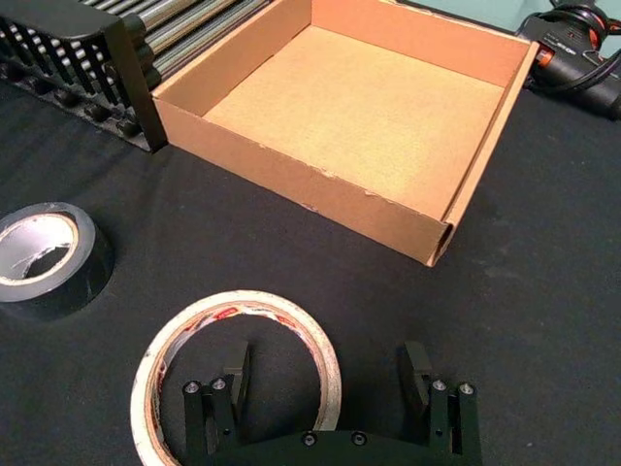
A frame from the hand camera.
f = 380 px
Q1. How far from the point at 441,296 is the point at 127,299?
1. 3.2 inches
2. 4.6 inches
3. 9.3 inches
4. 6.6 inches
A1. 4. 6.6 inches

Q2. Which of these is closer to the viewer: the point at 59,391 or the point at 552,89?
1. the point at 59,391
2. the point at 552,89
A2. 1. the point at 59,391

Q3. What's the z-distance of the point at 441,296 from the camera?
1. 4.3 inches
2. 8.1 inches
A3. 2. 8.1 inches

Q4. How far is the point at 127,299 from where the picture was taken?
1. 7.9 inches
2. 2.3 inches
3. 4.3 inches
A4. 1. 7.9 inches

Q5. In this picture, how far from the camera is the point at 267,150?
1. 14.6 inches
2. 8.4 inches
3. 4.9 inches
A5. 2. 8.4 inches

Q6. Work out how far the point at 486,439 is from the camera's viewpoint.
1. 16.4 inches
2. 6.5 inches
3. 26.0 inches
4. 10.4 inches
A6. 2. 6.5 inches

Q7. Could you estimate how far the point at 368,377 is from the camera?
1. 7.1 inches
2. 5.0 inches
A7. 1. 7.1 inches

Q8. How long would a straight line from the point at 552,89 to the point at 368,377 be?
1. 6.3 inches
2. 10.5 inches
3. 3.8 inches
4. 2.3 inches
A8. 2. 10.5 inches

